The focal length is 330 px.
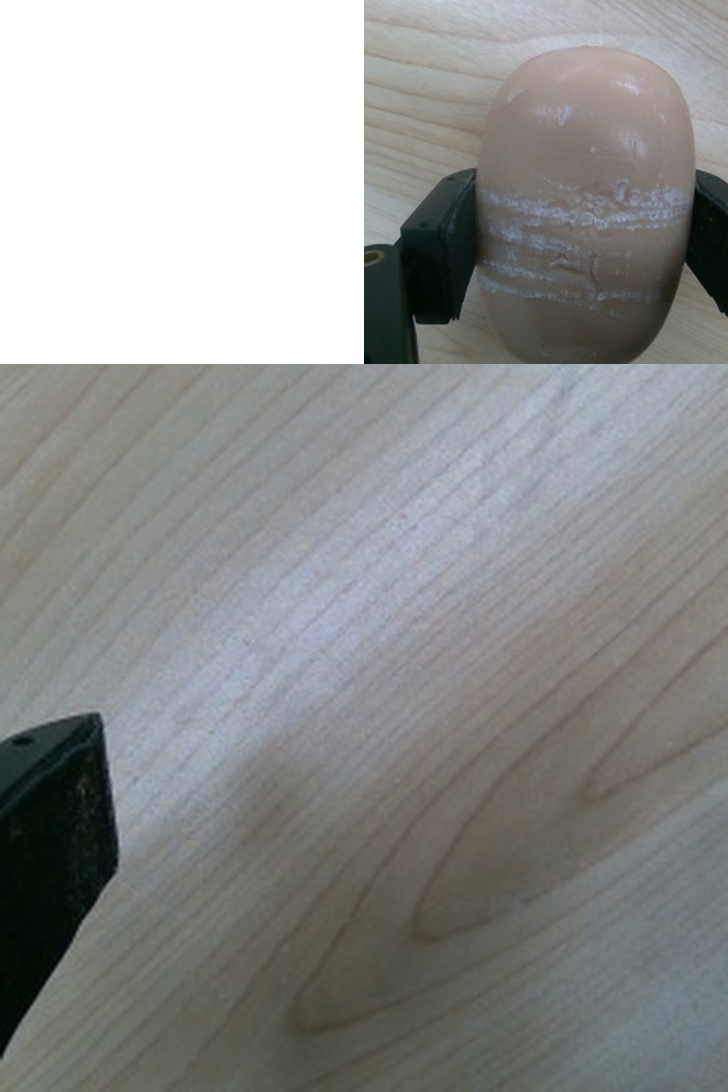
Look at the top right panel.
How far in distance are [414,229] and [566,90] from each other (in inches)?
1.77

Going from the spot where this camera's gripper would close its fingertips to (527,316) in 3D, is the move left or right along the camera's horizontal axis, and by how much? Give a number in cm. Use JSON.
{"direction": "left", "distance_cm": 1.8}

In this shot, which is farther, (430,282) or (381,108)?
(381,108)

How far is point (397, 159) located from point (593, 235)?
76 mm

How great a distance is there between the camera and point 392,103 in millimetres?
113

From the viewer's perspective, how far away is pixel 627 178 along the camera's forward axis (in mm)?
76

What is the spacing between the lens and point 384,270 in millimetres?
65

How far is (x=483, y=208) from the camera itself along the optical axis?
0.283 ft

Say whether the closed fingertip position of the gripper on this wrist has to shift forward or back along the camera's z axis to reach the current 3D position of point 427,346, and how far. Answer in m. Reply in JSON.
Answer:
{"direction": "forward", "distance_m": 0.018}

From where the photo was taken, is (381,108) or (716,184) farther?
(381,108)

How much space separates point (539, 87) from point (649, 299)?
5.9 cm

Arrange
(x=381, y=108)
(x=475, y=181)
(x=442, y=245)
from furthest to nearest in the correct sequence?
(x=381, y=108) → (x=475, y=181) → (x=442, y=245)

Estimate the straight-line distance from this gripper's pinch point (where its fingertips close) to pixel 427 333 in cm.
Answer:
7.9

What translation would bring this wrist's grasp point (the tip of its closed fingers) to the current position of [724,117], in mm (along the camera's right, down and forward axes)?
(49, -31, 1)

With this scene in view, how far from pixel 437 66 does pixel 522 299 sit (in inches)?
3.11

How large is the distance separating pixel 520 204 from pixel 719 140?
78mm

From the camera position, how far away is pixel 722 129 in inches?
4.47

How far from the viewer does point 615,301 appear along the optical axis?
81 millimetres

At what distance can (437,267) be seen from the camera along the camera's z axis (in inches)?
2.80

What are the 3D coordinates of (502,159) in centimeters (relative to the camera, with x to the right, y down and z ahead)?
(-1.0, -0.5, 8.1)

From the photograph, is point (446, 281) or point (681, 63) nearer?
point (446, 281)

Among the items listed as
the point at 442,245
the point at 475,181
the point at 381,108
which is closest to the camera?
the point at 442,245

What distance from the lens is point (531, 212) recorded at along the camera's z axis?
0.261 feet

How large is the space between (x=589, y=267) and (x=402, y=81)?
8.6 cm

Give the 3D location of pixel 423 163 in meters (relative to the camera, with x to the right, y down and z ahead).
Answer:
(-0.042, -0.007, 0.116)

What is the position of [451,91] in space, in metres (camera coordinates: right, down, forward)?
(-0.032, -0.030, 0.112)

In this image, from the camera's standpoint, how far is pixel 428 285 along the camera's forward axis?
0.238 feet
